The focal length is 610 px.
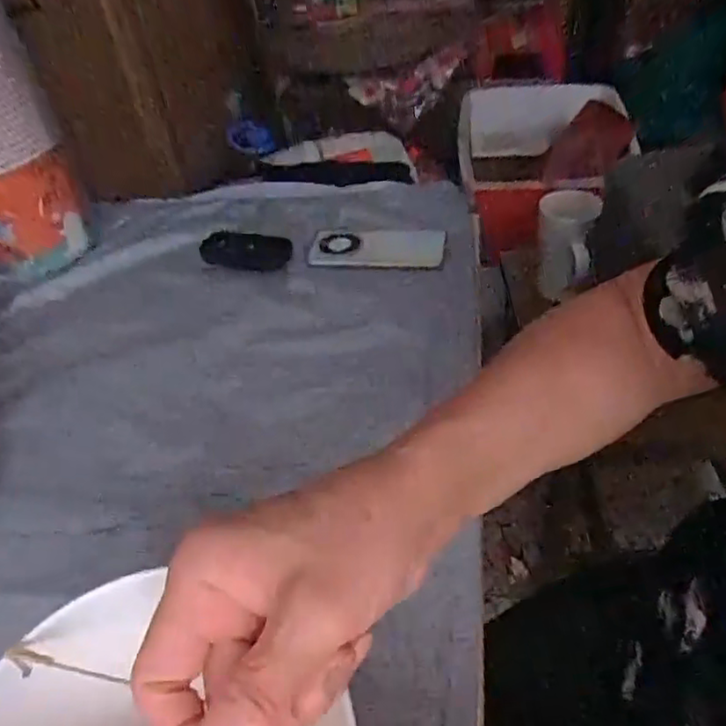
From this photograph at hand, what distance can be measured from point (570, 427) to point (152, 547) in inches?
12.62

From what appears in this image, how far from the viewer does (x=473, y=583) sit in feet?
1.311

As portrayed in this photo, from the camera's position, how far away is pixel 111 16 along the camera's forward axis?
2.539 feet

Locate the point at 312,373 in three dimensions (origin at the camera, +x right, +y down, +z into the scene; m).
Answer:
(-0.049, 0.010, 0.597)

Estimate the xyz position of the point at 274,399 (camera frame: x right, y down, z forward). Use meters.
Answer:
(-0.083, 0.034, 0.577)

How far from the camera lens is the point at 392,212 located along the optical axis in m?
0.797

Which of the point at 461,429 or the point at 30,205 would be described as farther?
the point at 30,205

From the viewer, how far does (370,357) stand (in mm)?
605

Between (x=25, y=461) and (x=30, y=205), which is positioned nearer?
(x=25, y=461)

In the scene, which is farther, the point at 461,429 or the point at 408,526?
the point at 461,429

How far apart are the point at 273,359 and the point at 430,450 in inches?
14.95

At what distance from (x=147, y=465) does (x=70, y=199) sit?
39.0 centimetres

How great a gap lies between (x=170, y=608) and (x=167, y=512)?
0.279m

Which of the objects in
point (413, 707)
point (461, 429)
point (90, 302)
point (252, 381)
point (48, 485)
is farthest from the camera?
point (90, 302)

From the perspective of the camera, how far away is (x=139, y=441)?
1.760 feet

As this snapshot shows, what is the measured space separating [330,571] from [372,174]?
3.812ft

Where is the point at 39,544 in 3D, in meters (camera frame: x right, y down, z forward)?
(-0.249, 0.140, 0.470)

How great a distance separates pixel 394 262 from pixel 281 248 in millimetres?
137

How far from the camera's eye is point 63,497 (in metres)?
0.495

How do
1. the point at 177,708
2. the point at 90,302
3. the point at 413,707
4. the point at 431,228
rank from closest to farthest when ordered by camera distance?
1. the point at 177,708
2. the point at 413,707
3. the point at 90,302
4. the point at 431,228

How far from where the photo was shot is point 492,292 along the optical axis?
29.34 inches

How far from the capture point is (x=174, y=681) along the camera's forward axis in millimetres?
211

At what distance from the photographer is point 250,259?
0.729m
